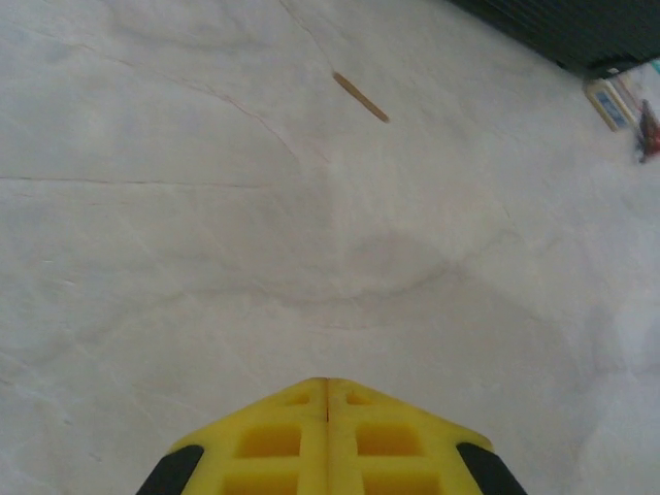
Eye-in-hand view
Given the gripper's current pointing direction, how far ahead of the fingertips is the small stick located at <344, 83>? 16.1cm.
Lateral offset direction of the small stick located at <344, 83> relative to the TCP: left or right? Right.
